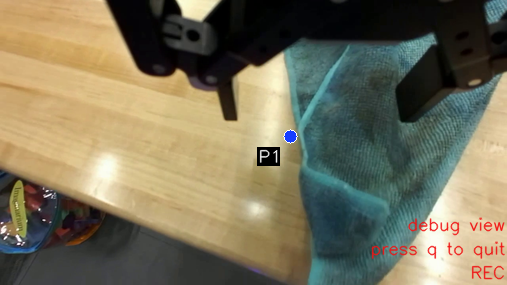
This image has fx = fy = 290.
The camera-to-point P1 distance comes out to 20.3 centimeters.
